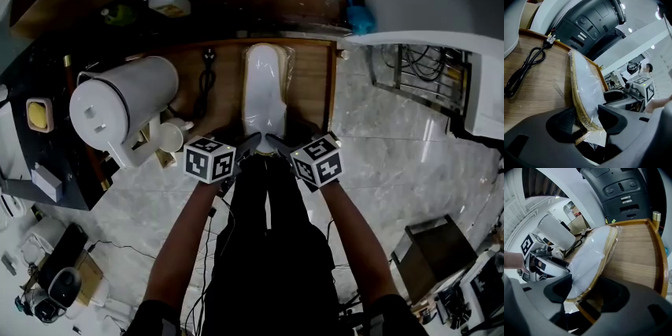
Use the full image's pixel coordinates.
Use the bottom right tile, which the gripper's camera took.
Please report the distance between the lens and the point at x=553, y=249.
a. 27.4 centimeters
b. 56.0 centimeters
Answer: a
Is the point at x=627, y=225 further back in the scene than the point at x=589, y=275?
a. No
b. Yes
Answer: b
Of the point at x=555, y=222 and the point at x=614, y=224, which lies nearer to the camera?
a. the point at x=555, y=222
b. the point at x=614, y=224
Answer: b
What is the depth value of the point at x=600, y=218?
a. 14.6 centimeters
b. 60.4 centimeters
c. 29.7 centimeters
Answer: b
What's the z-distance of the point at x=561, y=216 from the camera?
a. 212.0 centimeters
b. 114.1 centimeters
Answer: a
